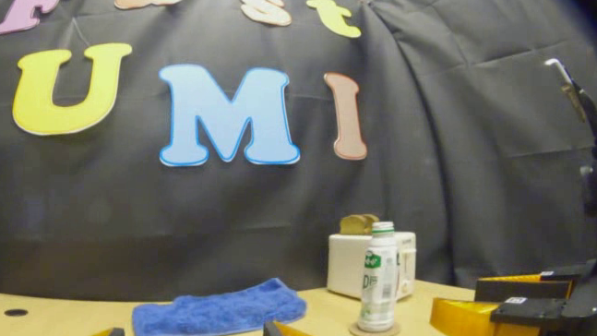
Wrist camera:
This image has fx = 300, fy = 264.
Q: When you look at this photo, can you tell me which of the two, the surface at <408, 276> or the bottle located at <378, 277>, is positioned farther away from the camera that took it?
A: It would be the surface at <408, 276>.
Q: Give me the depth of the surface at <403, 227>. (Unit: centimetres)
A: Roughly 95.6 centimetres.
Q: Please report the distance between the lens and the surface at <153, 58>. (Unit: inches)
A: Maybe 28.6 inches.
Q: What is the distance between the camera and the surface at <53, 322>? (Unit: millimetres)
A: 352 millimetres.
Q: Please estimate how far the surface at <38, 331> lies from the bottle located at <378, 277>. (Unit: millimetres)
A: 617 millimetres
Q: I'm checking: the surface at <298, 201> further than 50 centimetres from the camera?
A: yes
